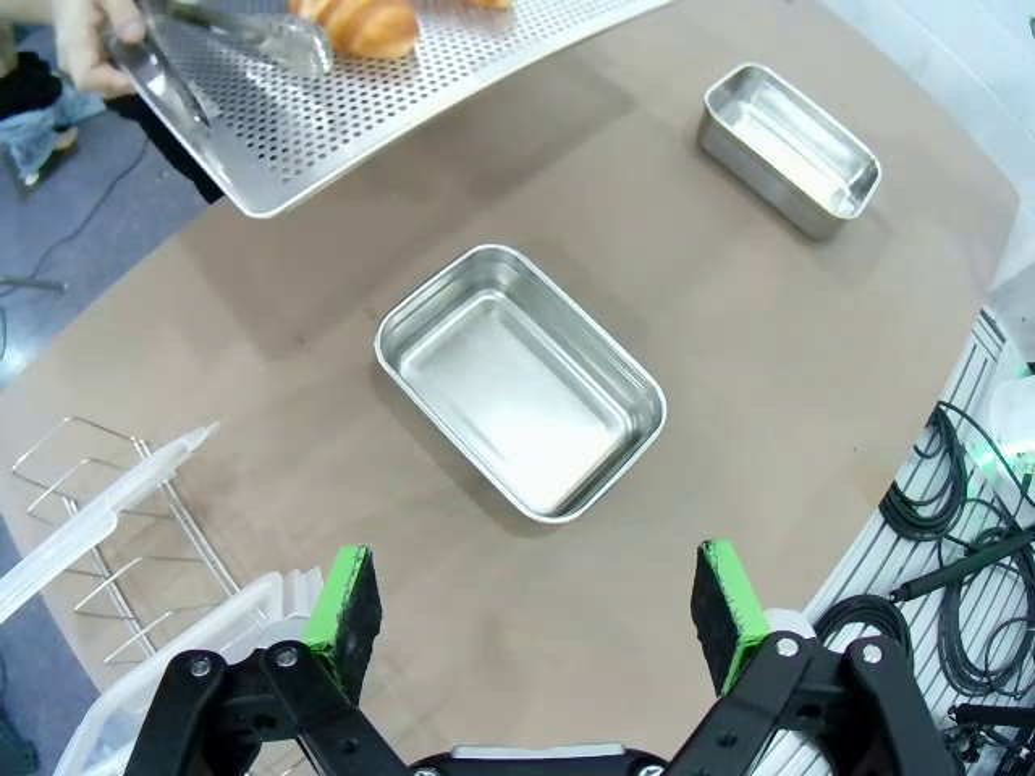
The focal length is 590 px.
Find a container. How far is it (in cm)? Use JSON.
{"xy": [544, 403], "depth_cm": 43.4}
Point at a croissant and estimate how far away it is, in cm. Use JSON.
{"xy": [364, 28], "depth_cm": 30.6}
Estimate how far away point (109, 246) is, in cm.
138.0
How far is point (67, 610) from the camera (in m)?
0.343
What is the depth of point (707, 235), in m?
0.497
